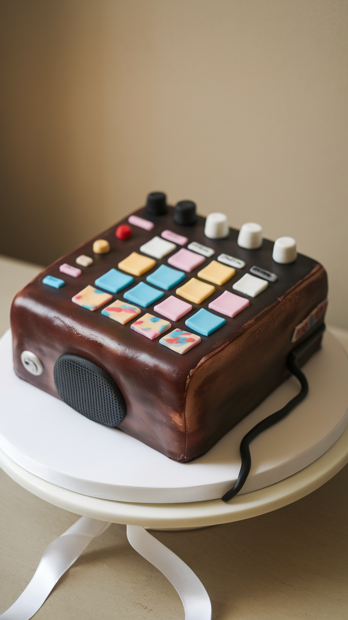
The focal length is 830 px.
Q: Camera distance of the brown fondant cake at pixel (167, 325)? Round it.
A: roughly 29 in
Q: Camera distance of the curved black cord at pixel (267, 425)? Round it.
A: roughly 30 in
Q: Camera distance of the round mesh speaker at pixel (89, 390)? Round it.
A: roughly 29 in
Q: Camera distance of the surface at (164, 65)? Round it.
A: roughly 40 in
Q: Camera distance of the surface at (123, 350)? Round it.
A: roughly 28 in
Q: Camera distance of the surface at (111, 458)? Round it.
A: roughly 29 in
